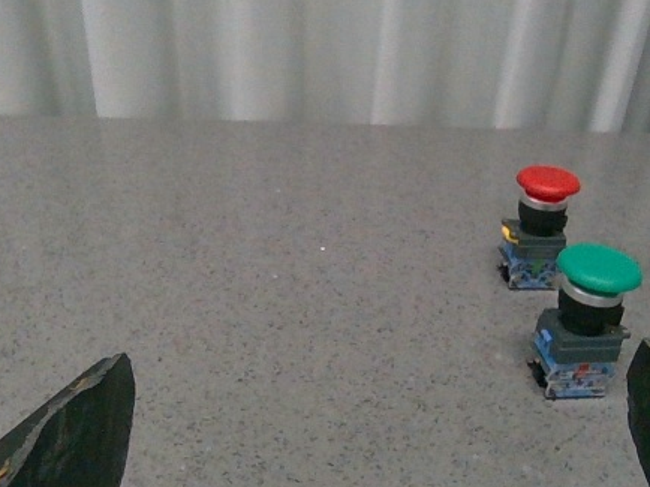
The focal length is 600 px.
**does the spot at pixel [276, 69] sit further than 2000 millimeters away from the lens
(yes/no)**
no

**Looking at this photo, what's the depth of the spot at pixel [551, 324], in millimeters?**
It's roughly 301 millimeters from the lens.

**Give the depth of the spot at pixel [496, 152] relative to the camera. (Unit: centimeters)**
The camera is 62.9 centimeters from the spot at pixel [496, 152].

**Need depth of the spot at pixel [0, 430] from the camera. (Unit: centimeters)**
It's about 27.8 centimeters away.

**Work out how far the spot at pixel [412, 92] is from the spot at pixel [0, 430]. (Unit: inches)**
It comes to 21.2 inches.

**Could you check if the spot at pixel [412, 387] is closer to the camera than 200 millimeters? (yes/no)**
no

